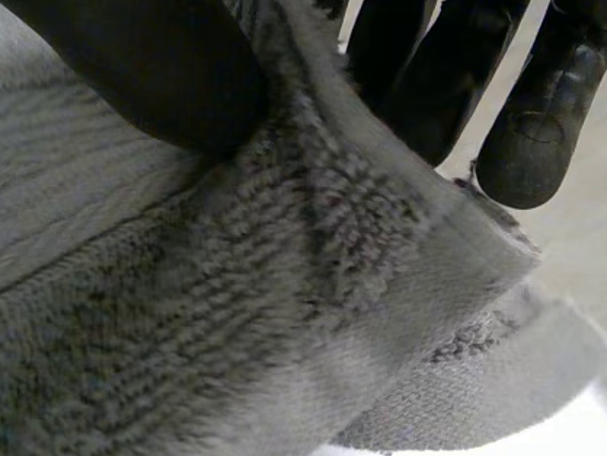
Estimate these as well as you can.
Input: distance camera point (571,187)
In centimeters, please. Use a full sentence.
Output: Point (571,187) has a depth from the camera of 59.4 cm.
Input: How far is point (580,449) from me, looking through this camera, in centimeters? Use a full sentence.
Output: From the lens, point (580,449) is about 49.2 cm away.
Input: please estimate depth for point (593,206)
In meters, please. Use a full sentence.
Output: The z-distance from the camera to point (593,206) is 0.585 m.
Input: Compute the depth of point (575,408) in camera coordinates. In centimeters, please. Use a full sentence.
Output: Measured from the camera, point (575,408) is 54.1 cm away.
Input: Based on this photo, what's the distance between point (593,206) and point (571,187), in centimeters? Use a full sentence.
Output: The Euclidean distance from point (593,206) to point (571,187) measures 3.0 cm.
